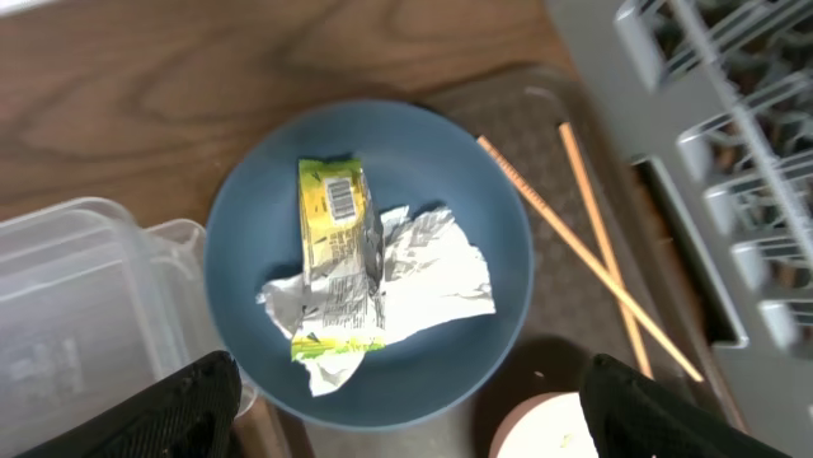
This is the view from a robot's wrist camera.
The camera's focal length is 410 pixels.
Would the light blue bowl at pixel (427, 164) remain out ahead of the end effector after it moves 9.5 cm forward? yep
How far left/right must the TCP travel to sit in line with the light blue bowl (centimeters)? right: 1.3
